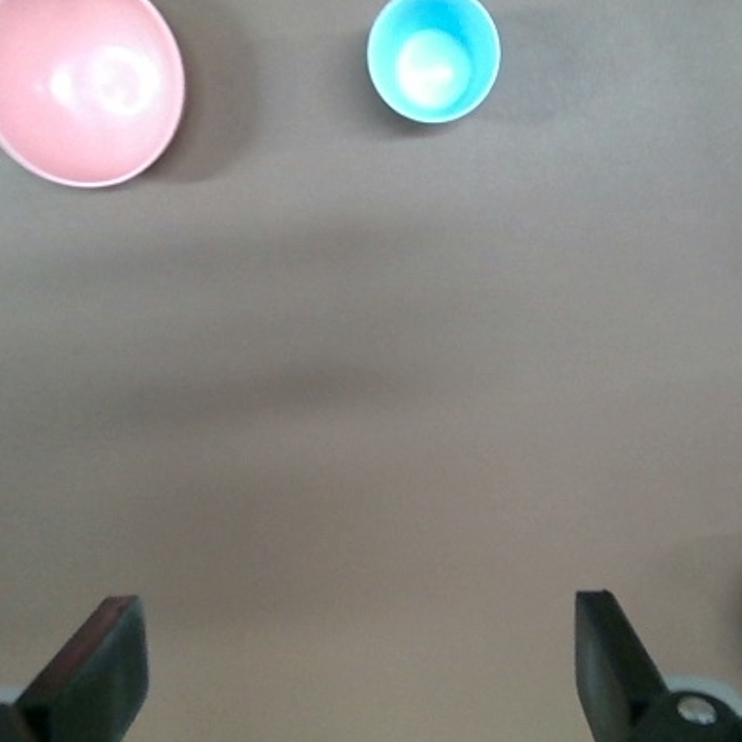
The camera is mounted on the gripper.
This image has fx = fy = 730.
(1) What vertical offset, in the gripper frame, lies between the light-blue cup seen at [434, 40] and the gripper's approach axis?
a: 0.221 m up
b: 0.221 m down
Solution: a
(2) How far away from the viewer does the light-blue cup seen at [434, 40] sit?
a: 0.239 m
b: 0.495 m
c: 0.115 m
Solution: b
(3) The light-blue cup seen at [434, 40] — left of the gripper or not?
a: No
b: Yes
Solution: a
